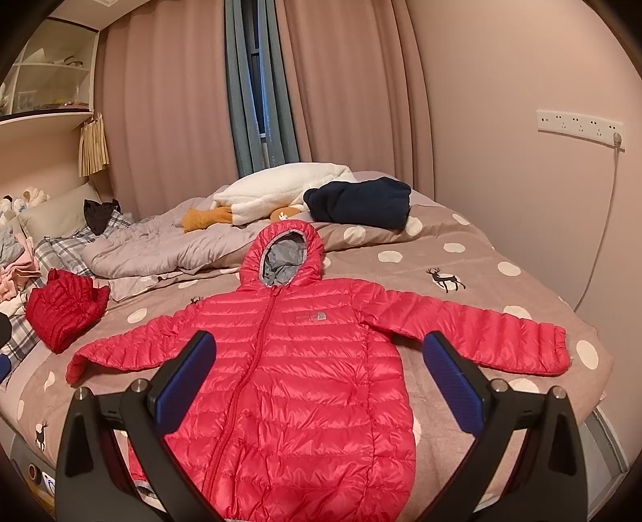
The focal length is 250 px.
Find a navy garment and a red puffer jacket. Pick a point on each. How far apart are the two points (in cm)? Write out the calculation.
Navy garment: at (380, 202), depth: about 66.3 cm
Red puffer jacket: at (297, 427), depth: about 23.1 cm
Offset in the image plane: about 40.4 cm
Depth offset = 66.3 - 23.1 = 43.2 cm
Total distance = sqrt(offset in the image plane^2 + depth offset^2) = sqrt(40.4^2 + 43.2^2) = 59.1 cm
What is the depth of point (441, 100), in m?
1.018
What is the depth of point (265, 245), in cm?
60.4
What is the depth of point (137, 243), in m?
0.846
